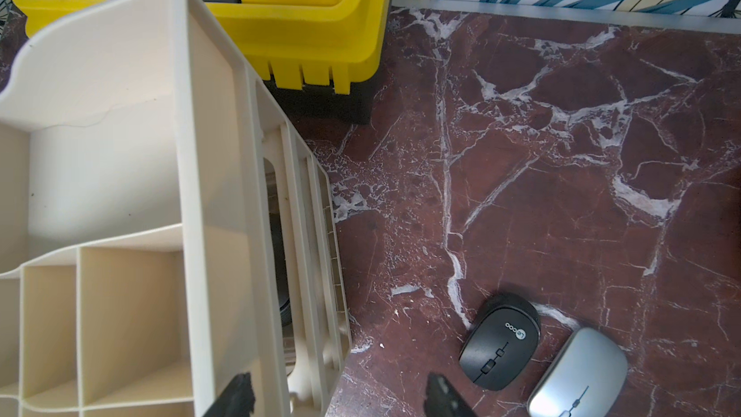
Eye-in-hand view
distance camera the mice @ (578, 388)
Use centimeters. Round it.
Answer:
The depth is 30 centimeters.
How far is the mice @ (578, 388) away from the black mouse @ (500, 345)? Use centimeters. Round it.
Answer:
About 8 centimeters apart.
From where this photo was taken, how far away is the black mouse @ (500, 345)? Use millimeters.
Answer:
Somewhere near 316 millimeters.
